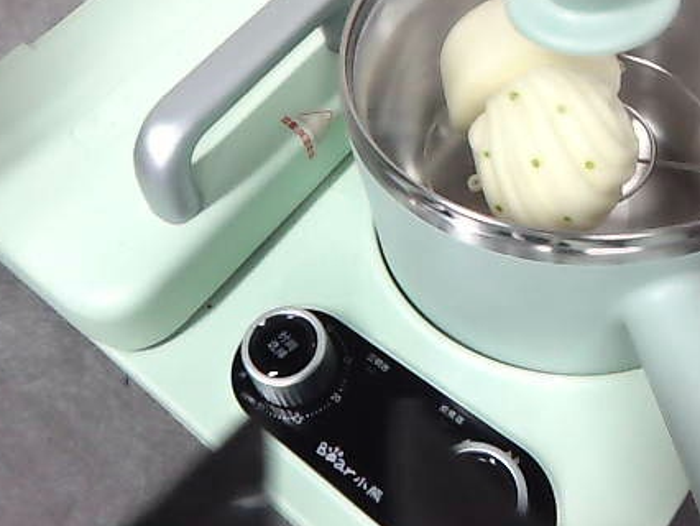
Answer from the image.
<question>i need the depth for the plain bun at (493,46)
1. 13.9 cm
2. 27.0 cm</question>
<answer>2</answer>
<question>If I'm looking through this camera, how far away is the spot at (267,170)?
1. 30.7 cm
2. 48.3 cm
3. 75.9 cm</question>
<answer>1</answer>
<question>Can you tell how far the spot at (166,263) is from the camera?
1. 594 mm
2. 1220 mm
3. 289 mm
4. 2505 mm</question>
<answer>3</answer>
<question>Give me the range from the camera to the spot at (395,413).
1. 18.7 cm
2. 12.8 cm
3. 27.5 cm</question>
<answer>3</answer>
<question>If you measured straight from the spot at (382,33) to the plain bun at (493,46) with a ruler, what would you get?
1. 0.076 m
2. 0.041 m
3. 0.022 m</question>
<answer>2</answer>
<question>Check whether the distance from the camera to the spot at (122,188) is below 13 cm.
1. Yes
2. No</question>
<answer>2</answer>
